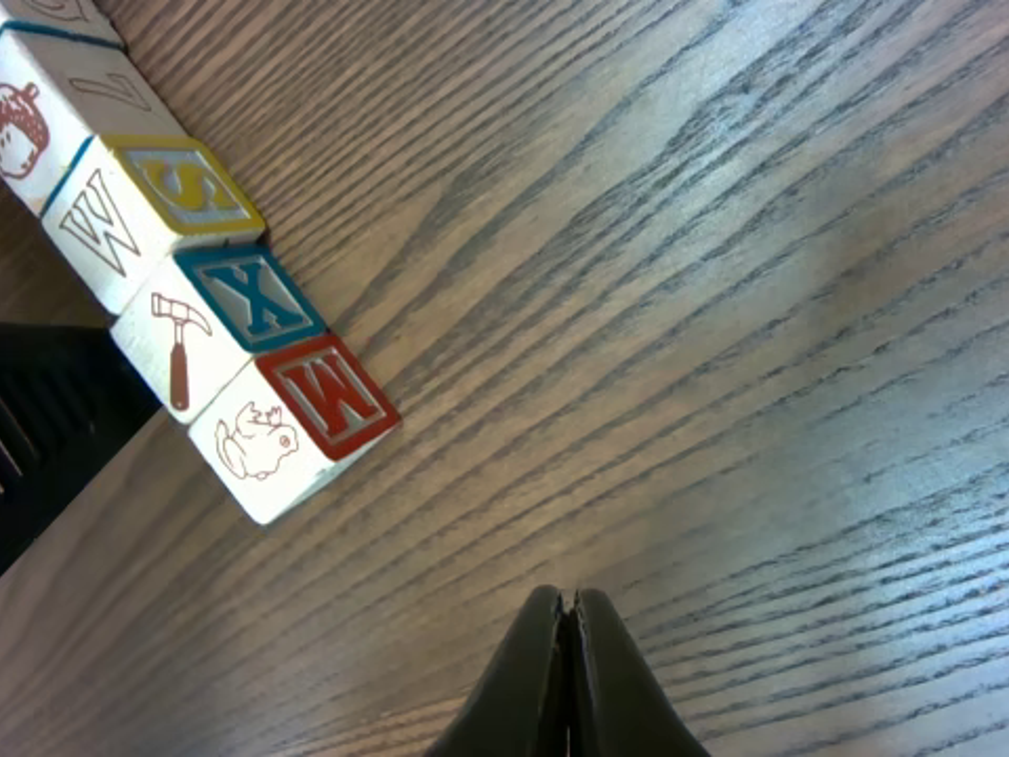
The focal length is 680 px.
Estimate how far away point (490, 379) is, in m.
0.166
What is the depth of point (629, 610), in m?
0.171
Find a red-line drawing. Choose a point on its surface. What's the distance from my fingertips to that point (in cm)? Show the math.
Where the fingertips would meet: at (563, 626), depth: about 9.5 cm
Red-line drawing: at (257, 444), depth: about 15.5 cm
Forward = object depth - fingertip depth = 15.5 - 9.5 = 6.0 cm
Right of the fingertips: about -7.0 cm
Down from the fingertips: about -1.9 cm
Total distance = sqrt(forward^2 + right^2 + down^2) = sqrt(6.0^2 + (-7.0)^2 + (-1.9)^2) = 9.4 cm
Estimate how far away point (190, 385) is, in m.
0.157
